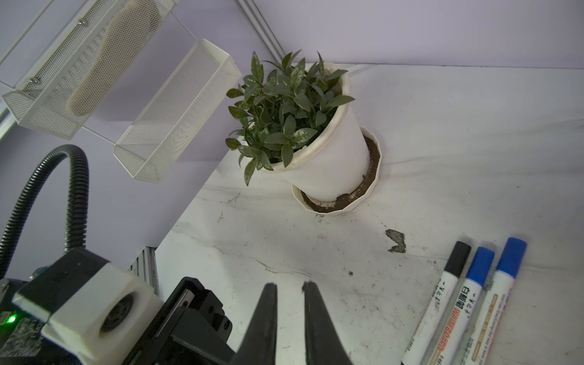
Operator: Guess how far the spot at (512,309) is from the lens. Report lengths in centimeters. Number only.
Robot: 18.8
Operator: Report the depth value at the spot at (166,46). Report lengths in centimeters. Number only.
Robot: 49.5
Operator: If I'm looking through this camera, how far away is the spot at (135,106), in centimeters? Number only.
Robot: 50.6
